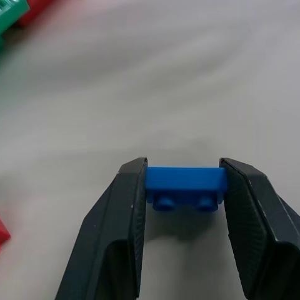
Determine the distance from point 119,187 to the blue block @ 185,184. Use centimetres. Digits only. 3
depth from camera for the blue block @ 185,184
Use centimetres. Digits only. 9
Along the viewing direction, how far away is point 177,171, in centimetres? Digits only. 10
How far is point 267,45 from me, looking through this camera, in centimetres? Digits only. 16
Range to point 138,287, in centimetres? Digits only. 7
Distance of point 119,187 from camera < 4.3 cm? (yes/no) no
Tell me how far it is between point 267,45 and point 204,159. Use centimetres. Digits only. 11
